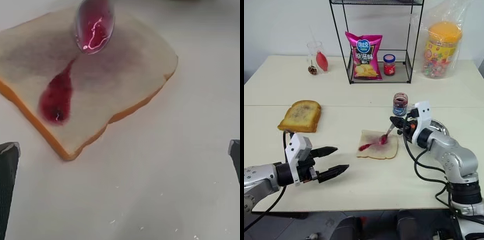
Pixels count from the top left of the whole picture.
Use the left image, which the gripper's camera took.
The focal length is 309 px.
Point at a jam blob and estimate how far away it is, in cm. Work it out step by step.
Pixel: (55, 98)
Opposite edges: (45, 89), (71, 91)
Apparent size = √((71 − 45)² + (91 − 89)²) = 26 px
Physical size ≈ 1.6 cm
Depth = focal length × physical size / apparent size = 309 × 1.6 / 26 = 19.0 cm
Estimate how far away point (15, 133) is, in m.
0.180
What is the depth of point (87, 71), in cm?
20.9
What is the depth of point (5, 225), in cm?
8.6
